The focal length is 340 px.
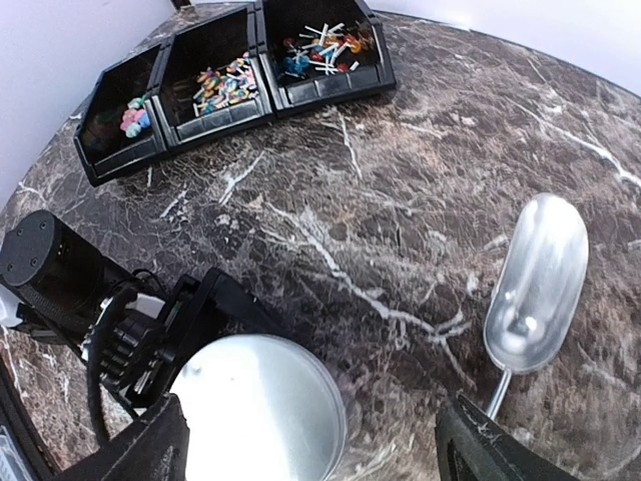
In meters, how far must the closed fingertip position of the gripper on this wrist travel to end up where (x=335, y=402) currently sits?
0.045

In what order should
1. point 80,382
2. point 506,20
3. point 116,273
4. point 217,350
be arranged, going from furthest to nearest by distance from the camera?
point 506,20
point 80,382
point 116,273
point 217,350

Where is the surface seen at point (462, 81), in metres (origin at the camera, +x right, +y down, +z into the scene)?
(0.165, -0.174, 0.323)

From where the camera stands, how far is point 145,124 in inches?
15.76

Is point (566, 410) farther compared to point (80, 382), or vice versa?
point (80, 382)

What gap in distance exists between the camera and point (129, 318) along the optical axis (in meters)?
0.137

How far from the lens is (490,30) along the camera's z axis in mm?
367

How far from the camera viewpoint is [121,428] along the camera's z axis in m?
0.250

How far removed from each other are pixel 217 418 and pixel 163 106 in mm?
306

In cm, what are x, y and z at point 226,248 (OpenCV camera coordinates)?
(-7.5, 0.6, 30.2)

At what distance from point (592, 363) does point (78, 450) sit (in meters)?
0.465

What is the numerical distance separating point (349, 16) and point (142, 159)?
29.7 centimetres

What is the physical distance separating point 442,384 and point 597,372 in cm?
12.7

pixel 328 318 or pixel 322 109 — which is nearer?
pixel 328 318

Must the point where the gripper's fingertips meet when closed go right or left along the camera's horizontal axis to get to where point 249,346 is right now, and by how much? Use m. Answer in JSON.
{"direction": "left", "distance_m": 0.029}

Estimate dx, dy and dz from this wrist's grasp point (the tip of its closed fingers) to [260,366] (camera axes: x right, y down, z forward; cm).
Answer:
(-2.3, 0.5, 5.4)

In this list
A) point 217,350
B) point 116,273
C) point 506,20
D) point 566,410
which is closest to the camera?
point 217,350

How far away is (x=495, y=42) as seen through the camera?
0.341 metres

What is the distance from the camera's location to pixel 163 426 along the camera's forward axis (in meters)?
0.079

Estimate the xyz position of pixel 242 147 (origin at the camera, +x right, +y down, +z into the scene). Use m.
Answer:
(-0.072, -0.099, 0.351)

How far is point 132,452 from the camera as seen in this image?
0.063m

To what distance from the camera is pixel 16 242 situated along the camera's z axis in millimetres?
171

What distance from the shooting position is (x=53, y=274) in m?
0.173

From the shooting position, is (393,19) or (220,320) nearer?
(220,320)

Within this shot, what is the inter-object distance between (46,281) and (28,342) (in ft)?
0.869

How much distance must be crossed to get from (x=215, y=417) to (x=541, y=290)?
0.654 ft

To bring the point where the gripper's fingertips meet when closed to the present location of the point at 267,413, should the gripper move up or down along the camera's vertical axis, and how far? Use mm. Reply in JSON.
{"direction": "down", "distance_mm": 24}
